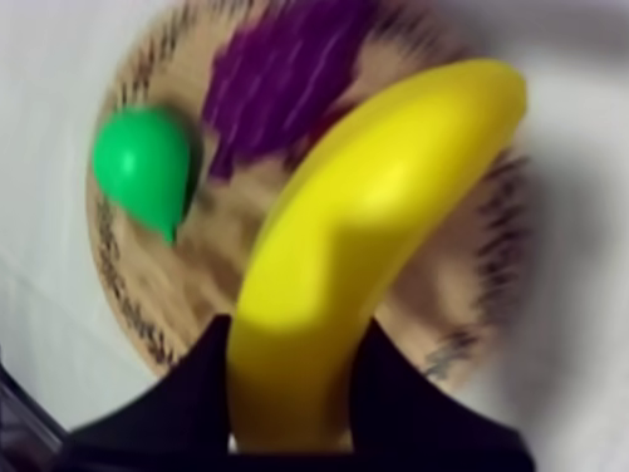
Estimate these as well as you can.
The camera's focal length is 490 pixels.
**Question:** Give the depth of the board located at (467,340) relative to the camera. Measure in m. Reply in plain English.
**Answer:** I'd estimate 0.261 metres.

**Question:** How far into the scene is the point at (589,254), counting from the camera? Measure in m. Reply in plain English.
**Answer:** It's 0.238 metres away.

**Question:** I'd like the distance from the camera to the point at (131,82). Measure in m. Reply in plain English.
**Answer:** It's 0.311 metres away.

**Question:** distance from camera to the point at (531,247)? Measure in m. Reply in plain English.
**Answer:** It's roughly 0.249 metres from the lens.

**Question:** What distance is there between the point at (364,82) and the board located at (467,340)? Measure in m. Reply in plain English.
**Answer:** Approximately 0.154 metres.

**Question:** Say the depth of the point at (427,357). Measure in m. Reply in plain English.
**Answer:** It's roughly 0.274 metres from the lens.

